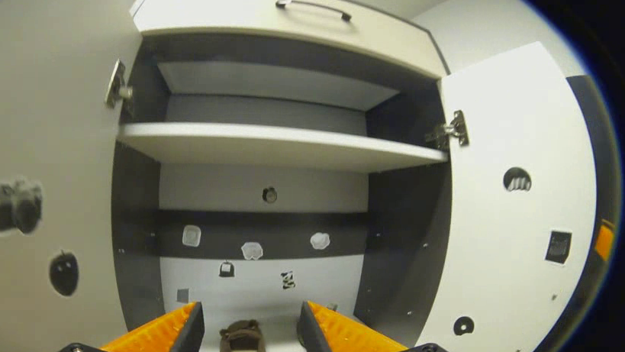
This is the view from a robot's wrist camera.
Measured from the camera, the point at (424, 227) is 382 millimetres away.
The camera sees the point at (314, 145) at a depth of 290 millimetres.
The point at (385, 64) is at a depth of 324 millimetres.
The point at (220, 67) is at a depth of 335 millimetres.
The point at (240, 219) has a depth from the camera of 456 millimetres.
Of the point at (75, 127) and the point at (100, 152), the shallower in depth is the point at (75, 127).
